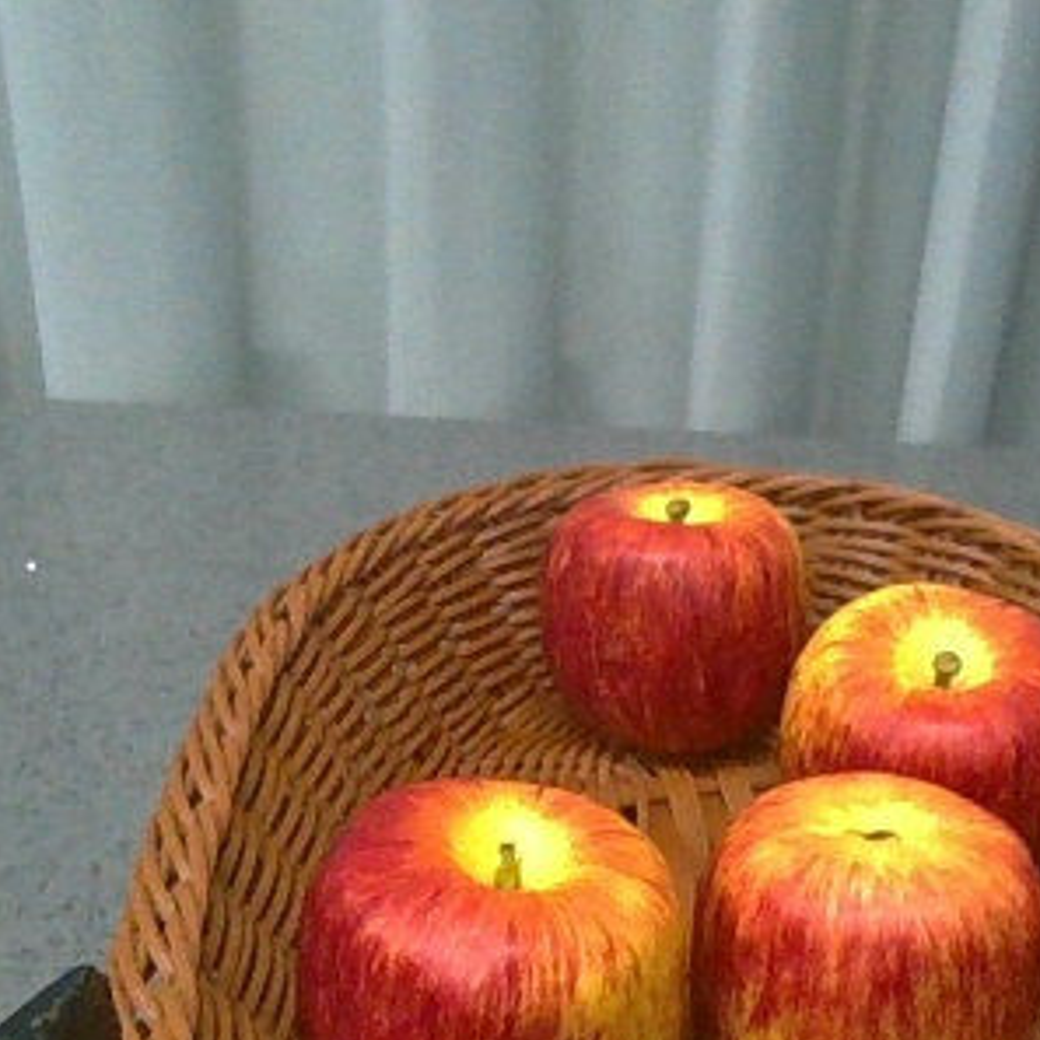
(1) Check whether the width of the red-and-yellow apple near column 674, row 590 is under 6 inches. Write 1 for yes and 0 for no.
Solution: 1
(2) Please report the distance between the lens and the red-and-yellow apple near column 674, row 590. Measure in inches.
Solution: 13.4
